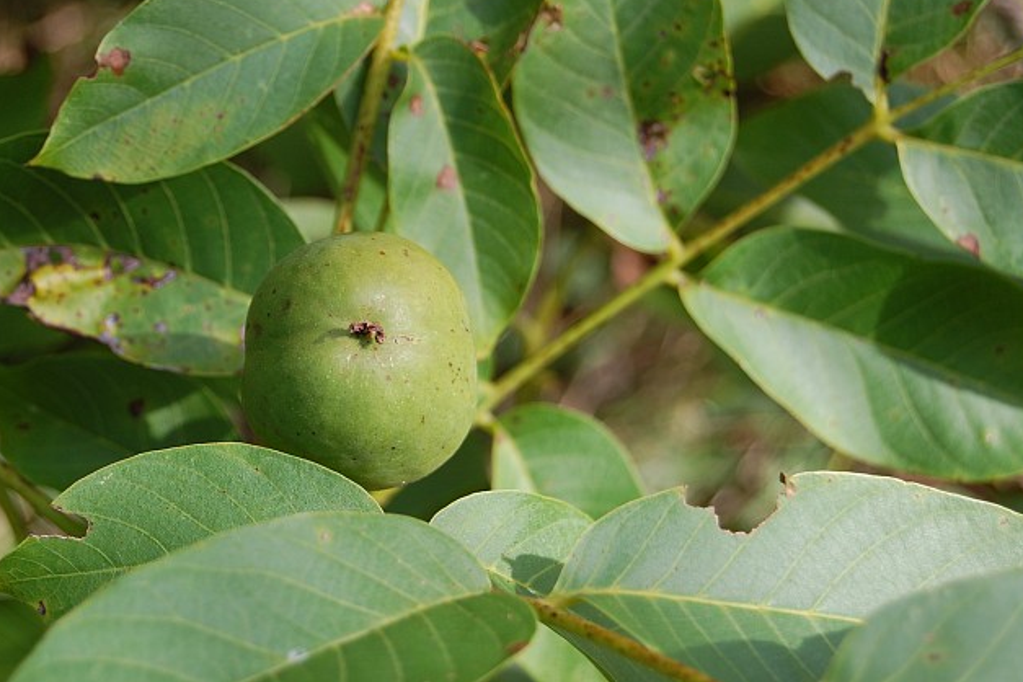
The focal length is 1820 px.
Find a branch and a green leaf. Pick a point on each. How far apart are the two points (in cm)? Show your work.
Branch: at (673, 266), depth ≈ 39.7 cm
Green leaf: at (782, 571), depth ≈ 31.2 cm
Gap in the image plane ≈ 5.6 cm
Depth gap = 39.7 - 31.2 = 8.5 cm
Total distance = √(gap in the image plane² + depth gap²) = √(5.6² + 8.5²) = 10.2 cm
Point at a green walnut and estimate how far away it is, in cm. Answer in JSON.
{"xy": [359, 359], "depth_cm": 32.2}
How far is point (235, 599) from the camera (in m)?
0.274
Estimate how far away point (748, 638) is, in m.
0.303
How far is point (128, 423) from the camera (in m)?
0.408
